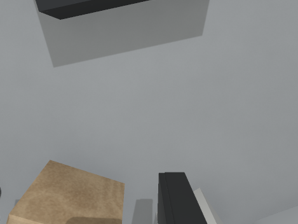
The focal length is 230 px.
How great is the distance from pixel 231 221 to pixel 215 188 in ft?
0.103

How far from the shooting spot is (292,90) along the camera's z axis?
0.149 metres

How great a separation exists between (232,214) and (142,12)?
0.506ft

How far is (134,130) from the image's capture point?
15.0cm

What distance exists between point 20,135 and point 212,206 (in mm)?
142

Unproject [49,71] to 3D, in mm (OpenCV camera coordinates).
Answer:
(-61, -25, 136)

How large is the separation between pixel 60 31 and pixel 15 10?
0.088 feet

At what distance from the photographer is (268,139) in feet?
0.516

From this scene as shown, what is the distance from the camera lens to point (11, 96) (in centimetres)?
13.9

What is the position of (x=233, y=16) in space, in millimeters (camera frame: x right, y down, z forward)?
(50, -57, 134)

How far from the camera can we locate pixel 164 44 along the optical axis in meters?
0.136

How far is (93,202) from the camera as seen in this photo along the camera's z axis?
12.9 cm

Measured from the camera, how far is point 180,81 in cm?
14.3

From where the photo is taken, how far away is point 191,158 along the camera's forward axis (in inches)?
6.20

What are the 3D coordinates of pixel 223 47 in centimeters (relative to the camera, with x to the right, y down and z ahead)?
(4.5, -3.9, 13.9)

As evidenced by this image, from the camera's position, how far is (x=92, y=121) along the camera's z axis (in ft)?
0.479
